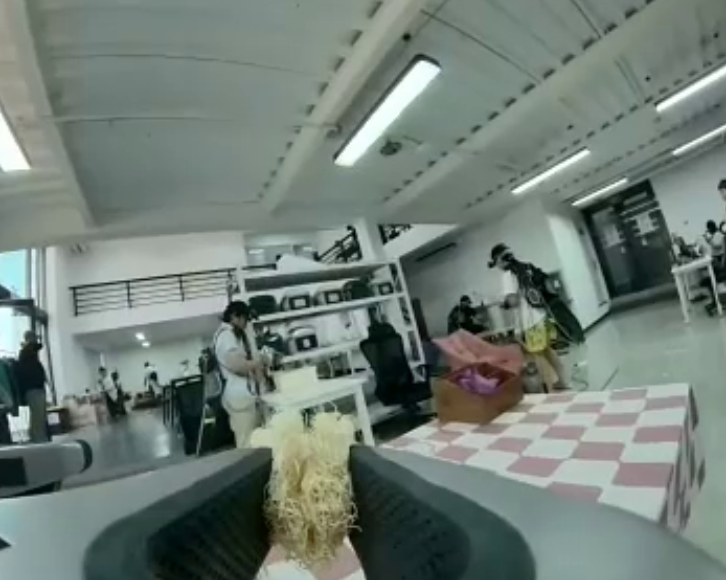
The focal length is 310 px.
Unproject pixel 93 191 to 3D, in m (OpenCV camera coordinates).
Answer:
(-2.529, -0.961, 2.278)

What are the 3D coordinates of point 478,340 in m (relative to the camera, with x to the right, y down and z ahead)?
(1.201, 0.516, 3.231)

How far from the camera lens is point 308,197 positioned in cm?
396.1

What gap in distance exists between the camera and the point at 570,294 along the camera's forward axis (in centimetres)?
504.5

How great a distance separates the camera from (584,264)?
18.075 ft

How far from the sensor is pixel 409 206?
4833 millimetres

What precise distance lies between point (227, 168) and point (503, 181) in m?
4.253

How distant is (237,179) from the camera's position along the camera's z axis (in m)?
3.051

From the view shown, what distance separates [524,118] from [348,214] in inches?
97.84

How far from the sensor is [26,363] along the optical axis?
8.920 feet

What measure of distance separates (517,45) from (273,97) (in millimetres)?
2034

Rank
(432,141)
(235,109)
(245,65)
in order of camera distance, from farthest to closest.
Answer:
(432,141) > (235,109) > (245,65)

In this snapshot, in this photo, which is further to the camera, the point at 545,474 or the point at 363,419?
the point at 363,419

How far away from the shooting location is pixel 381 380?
122.78 inches

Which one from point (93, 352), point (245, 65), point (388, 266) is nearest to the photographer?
point (245, 65)

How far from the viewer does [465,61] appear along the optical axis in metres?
2.243

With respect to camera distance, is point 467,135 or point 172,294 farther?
point 172,294

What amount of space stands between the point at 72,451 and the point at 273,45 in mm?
2283

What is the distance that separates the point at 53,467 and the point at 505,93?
3714 mm

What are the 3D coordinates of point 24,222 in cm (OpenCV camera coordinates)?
(-341.4, -71.0, 209.8)

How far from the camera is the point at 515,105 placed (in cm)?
292.4

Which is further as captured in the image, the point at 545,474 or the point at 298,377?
the point at 298,377

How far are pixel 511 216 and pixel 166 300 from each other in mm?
6401
